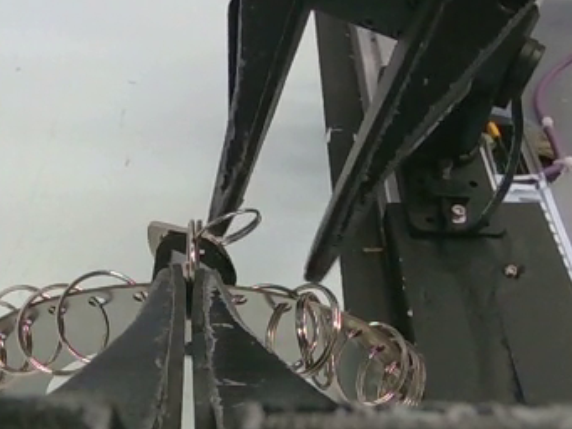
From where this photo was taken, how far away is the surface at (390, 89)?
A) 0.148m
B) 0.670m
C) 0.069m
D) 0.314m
A) 0.148m
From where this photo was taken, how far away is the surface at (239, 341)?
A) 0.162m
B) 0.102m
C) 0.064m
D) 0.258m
B) 0.102m
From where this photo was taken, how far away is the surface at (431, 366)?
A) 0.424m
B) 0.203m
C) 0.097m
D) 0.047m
A) 0.424m
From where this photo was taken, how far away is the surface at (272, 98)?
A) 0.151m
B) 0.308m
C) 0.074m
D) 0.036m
A) 0.151m
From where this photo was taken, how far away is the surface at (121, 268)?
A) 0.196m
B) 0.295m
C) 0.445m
C) 0.445m
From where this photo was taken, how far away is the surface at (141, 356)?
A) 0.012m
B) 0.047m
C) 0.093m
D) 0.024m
C) 0.093m
